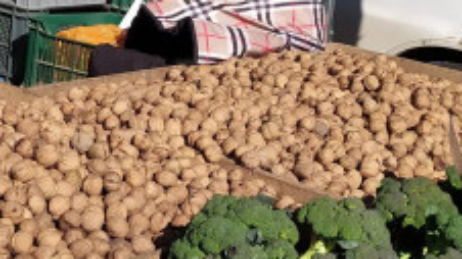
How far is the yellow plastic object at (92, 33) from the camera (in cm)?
548.2
